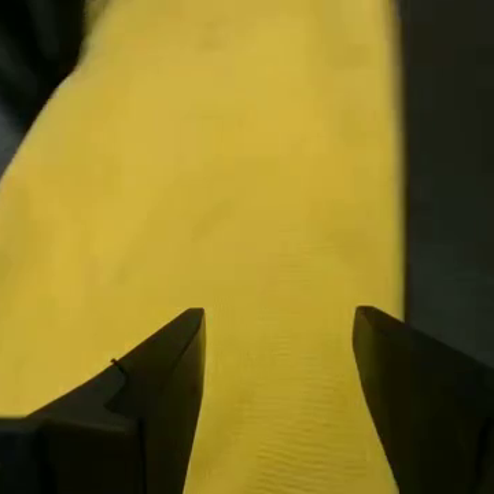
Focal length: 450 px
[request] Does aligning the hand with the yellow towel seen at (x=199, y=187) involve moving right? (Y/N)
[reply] N
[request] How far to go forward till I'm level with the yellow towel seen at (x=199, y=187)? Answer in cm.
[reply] 9.7 centimeters
